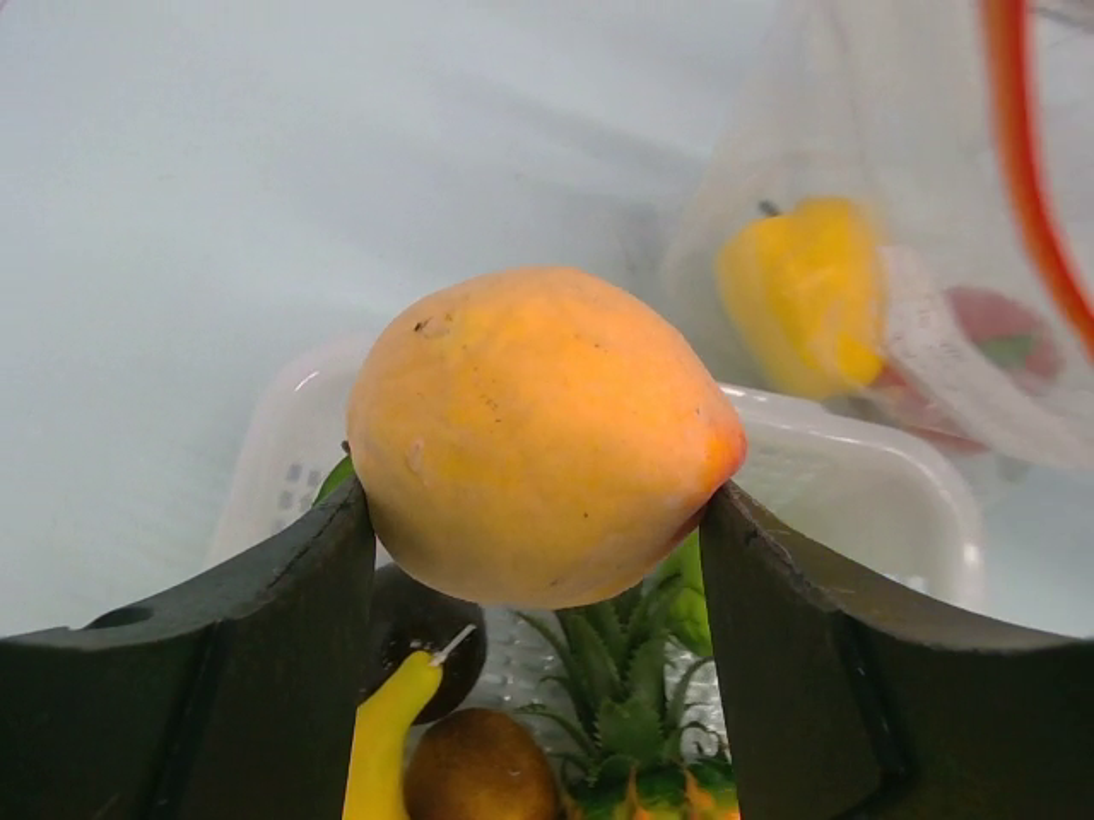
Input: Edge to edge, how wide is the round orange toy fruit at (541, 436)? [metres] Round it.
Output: 0.07m
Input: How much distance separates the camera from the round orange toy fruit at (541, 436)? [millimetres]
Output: 116mm
